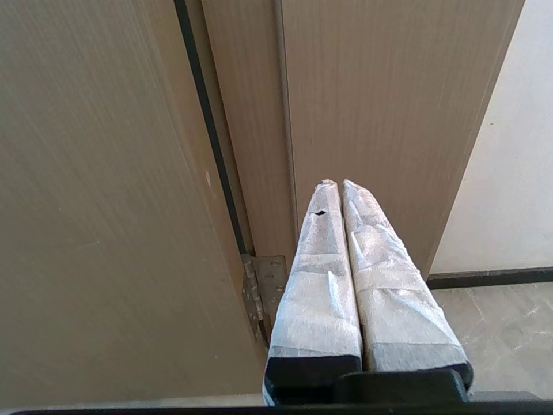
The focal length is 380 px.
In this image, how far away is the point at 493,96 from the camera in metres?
0.498

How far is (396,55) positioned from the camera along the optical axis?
30.2cm

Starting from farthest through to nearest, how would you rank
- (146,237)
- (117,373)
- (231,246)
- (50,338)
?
(117,373) → (50,338) → (231,246) → (146,237)

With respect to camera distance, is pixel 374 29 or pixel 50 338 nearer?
pixel 374 29

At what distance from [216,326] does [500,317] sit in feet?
2.040

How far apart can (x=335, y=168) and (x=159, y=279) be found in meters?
0.233

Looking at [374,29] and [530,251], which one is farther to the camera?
[530,251]

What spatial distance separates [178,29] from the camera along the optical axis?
0.286m

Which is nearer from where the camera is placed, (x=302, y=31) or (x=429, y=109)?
(x=302, y=31)

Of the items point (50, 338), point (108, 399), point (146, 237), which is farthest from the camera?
point (108, 399)

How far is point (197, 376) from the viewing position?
63.3cm

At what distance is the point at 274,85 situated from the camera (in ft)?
1.113

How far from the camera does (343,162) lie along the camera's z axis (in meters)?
0.380

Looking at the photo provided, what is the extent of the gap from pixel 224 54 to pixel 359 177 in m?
0.179

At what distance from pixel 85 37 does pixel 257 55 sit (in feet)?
0.428

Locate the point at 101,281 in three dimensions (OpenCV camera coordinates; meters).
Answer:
(-0.195, 0.083, 0.433)

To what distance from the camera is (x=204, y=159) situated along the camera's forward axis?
346 millimetres

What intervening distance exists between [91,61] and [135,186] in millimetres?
109

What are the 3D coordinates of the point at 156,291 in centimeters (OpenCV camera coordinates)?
(-13.9, 9.8, 44.8)

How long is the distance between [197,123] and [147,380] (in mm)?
509

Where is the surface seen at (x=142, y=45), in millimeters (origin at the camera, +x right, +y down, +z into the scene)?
(-85, -103, 246)

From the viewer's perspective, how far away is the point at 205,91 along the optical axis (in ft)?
1.107

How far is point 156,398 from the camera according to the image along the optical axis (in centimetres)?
70.6
